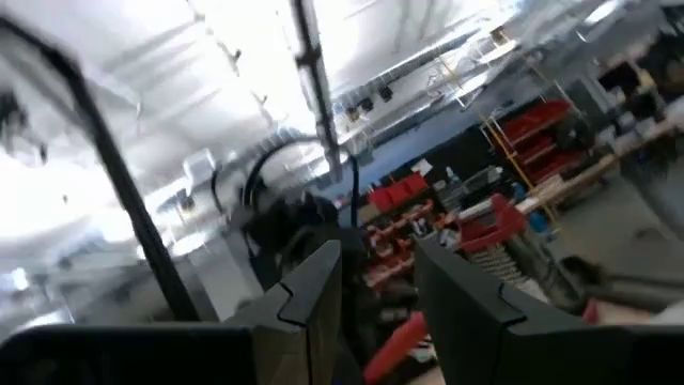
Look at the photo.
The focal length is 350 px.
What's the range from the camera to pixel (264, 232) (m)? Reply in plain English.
It's about 0.36 meters away.

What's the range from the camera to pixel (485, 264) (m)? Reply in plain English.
It's about 0.64 meters away.

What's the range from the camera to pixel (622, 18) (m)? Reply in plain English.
It's about 3.95 meters away.

